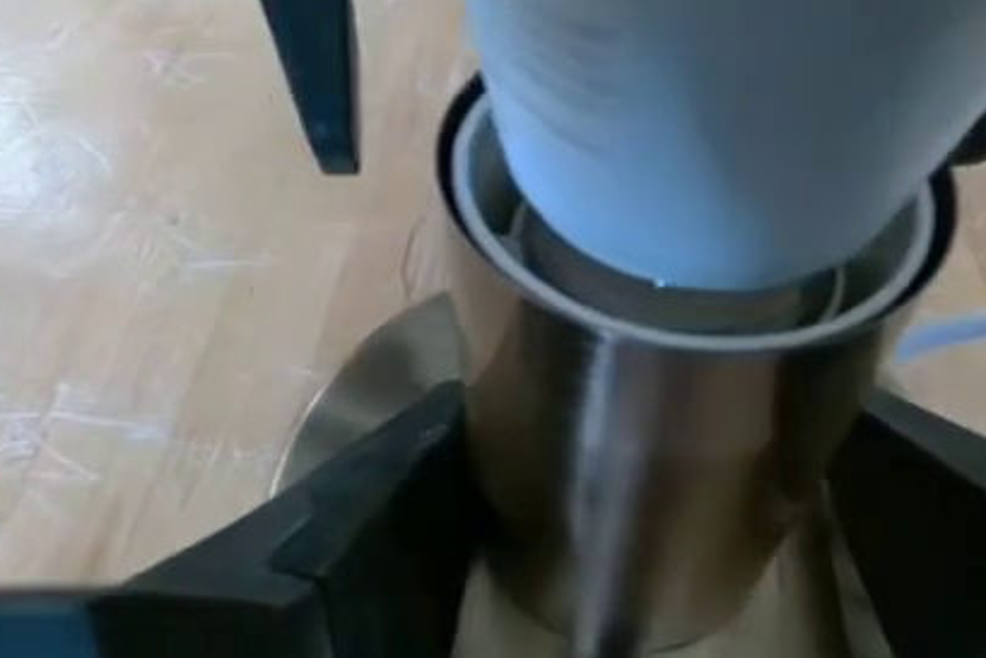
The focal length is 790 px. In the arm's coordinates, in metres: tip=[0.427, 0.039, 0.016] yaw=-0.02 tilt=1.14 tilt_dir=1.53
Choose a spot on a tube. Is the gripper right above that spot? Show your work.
Tube: pixel (536, 514)
Going straight down, the gripper lands at: (639, 516)
Error right in the image ≈ -0.016 m
Error up in the image ≈ -0.018 m
Image right, in the arm's axes = (cos(yaw), sin(yaw)) = (cos(-0.02), sin(-0.02)) = (1.000, -0.020)
Image up, in the arm's axes = (-sin(yaw), cos(yaw)) = (0.020, 1.000)
Move = error right × image right + error up × image up = -0.016 × (1.000, -0.020) + (-0.018) × (0.020, 1.000) = (-0.016, -0.018) m
Target = tip + move = (0.427, 0.039) + (-0.016, -0.018) = (0.411, 0.021) m
Length of the move = √((-0.016)² + (-0.018)²) = 0.024 m
Lined up (within 0.02 m)? 0.024 ≥ 0.02, so no
